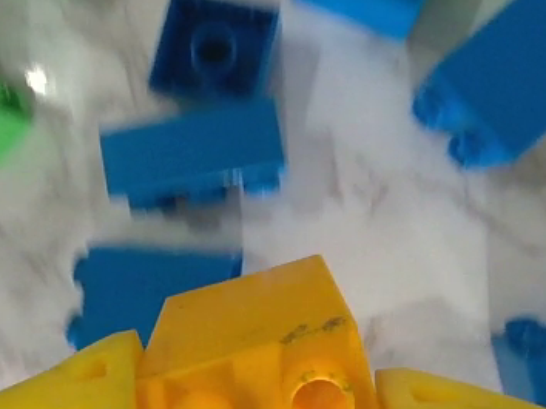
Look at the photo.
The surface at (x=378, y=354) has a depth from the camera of 0.187 m.
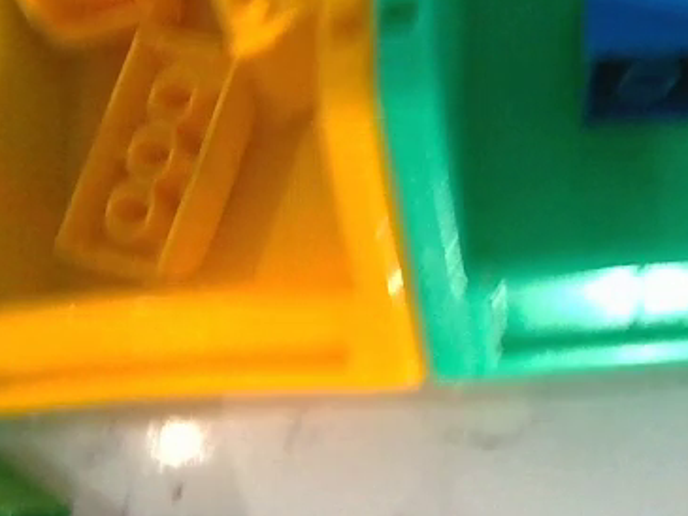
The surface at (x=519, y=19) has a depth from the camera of 0.210 m.
